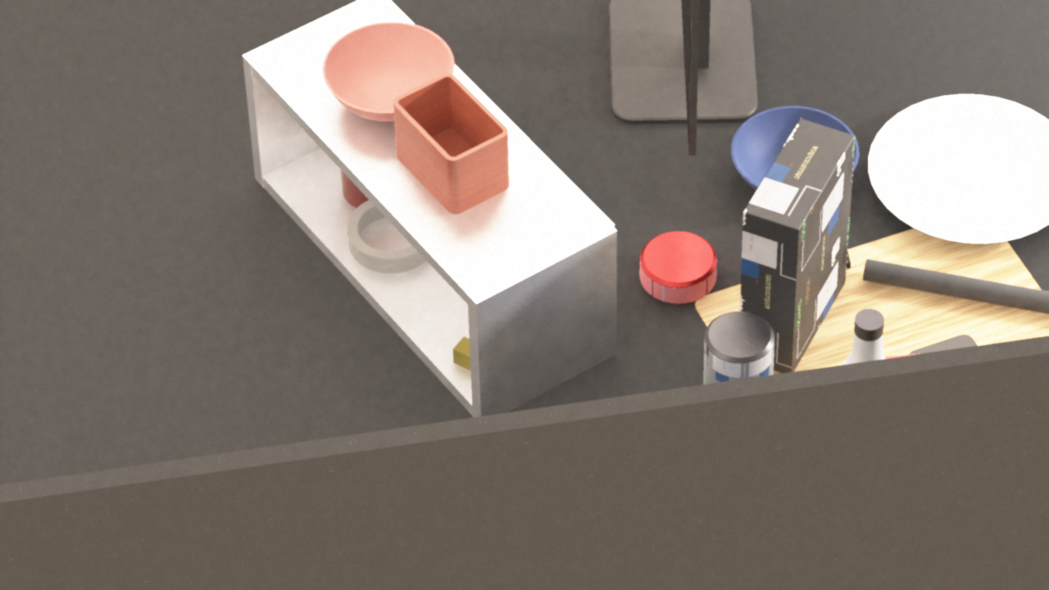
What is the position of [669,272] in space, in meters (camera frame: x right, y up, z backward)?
(0.160, 0.025, -4.070)

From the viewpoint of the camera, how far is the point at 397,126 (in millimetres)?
3933

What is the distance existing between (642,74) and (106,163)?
631 millimetres

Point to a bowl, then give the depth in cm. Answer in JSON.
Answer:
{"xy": [383, 65], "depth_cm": 406.3}

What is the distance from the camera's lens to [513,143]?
3987 millimetres

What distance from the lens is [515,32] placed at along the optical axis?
4.389 metres

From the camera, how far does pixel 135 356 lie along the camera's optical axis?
13.282ft

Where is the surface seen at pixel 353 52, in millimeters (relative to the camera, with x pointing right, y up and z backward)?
(-187, 266, -4052)

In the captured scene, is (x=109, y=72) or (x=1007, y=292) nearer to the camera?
(x=1007, y=292)

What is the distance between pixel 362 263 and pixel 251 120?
211mm

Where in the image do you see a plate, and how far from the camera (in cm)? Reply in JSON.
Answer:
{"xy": [964, 168], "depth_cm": 421.4}

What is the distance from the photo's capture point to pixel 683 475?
10.872 feet

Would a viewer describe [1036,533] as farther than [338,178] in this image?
No

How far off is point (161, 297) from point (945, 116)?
3.035 feet

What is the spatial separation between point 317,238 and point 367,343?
0.159 meters

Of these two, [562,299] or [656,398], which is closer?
[656,398]

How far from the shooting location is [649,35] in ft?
14.326

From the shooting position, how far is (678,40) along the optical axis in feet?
14.304

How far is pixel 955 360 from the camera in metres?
3.272
